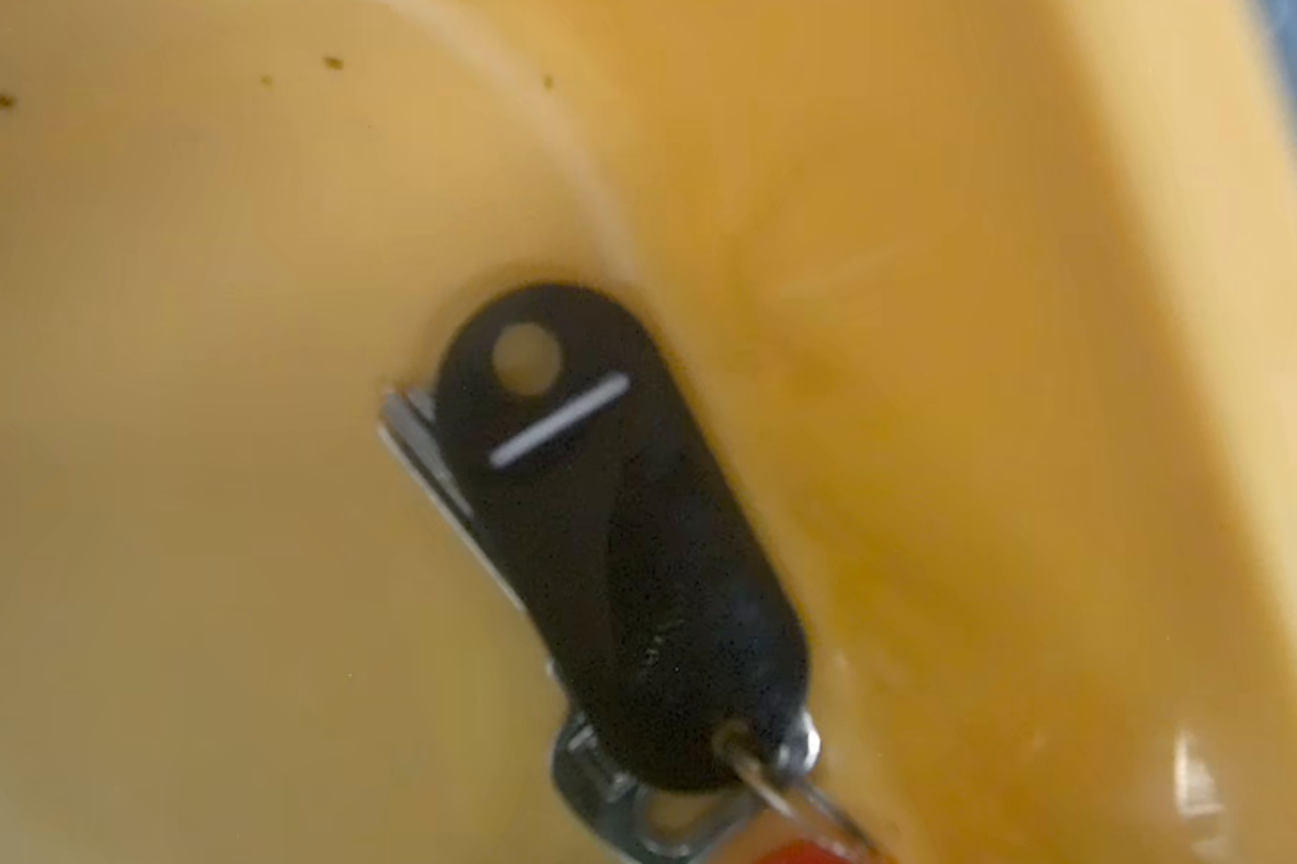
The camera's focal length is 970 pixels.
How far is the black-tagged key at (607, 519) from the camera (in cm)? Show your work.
Physical span: about 4.4 cm
Edge pixels: (493, 301), (717, 730)
Apparent span = sqrt((717 - 493)^2 + (730 - 301)^2) = 484 px
Distance = focal length * physical span / apparent span = 970 * 4.4 / 484 = 8.8 cm
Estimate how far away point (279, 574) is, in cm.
9.2
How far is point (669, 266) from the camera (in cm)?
9.0
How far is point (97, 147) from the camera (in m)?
0.086
